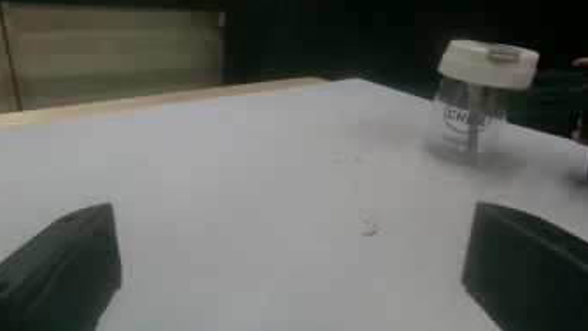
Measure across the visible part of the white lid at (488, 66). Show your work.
Physical span ≈ 3.7 cm
Edge pixels: (485, 85), (492, 43)
Span in pixels = √((492 − 485)² + (85 − 43)²) = 43 px
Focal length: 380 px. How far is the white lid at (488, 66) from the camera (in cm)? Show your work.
Distance from the camera = focal length × physical span / span in pixels = 380 × 3.7 / 43 = 32.7 cm
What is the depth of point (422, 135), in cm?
46.3
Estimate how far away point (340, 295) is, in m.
0.215
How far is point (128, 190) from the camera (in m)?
0.288
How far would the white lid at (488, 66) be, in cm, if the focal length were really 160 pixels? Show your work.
Distance from the camera = focal length × physical span / span in pixels = 160 × 3.7 / 43 = 13.8 cm
